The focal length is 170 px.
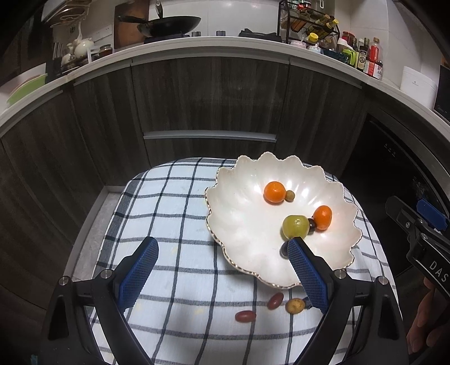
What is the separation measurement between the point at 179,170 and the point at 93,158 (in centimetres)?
72.4

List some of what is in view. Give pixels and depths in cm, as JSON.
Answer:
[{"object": "checked cloth", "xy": [174, 213], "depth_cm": 32.5}]

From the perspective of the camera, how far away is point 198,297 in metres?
0.219

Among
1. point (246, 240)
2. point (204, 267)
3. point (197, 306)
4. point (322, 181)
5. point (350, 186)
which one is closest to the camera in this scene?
point (197, 306)

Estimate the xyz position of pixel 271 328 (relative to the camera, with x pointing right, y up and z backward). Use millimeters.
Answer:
(70, -198, -183)

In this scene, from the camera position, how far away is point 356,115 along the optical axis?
1.817 feet

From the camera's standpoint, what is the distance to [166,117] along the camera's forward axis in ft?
2.078

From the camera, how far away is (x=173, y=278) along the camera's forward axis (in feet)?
0.778

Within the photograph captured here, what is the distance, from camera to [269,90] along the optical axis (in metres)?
0.545

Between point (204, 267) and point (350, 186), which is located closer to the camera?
point (204, 267)

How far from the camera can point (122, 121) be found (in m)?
0.629

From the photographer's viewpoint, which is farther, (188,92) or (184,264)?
(188,92)

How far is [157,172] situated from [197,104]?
34.8cm

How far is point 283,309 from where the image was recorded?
0.204 meters

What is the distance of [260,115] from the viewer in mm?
624

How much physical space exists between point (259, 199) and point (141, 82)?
60.7 cm

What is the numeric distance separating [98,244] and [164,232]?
75.0 centimetres

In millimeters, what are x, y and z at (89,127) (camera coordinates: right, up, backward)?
(-668, 320, -628)
